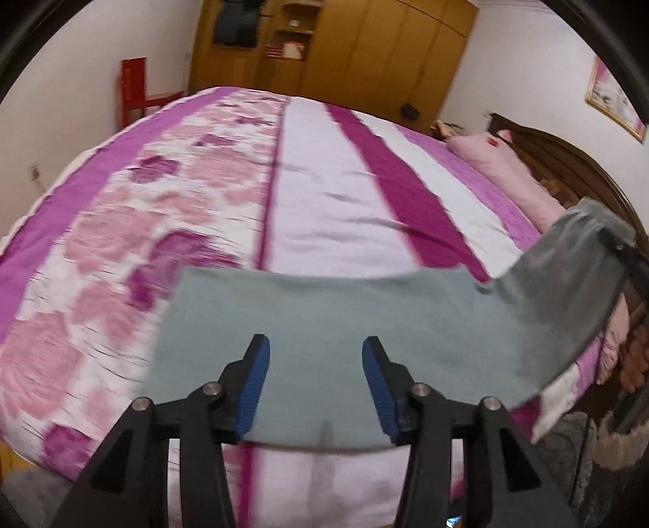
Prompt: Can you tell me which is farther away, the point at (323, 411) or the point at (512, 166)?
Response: point at (512, 166)

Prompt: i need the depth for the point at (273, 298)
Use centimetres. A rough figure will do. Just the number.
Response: 23

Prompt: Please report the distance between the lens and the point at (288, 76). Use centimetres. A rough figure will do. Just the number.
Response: 201

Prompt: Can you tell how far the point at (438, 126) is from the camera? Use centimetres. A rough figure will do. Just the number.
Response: 165

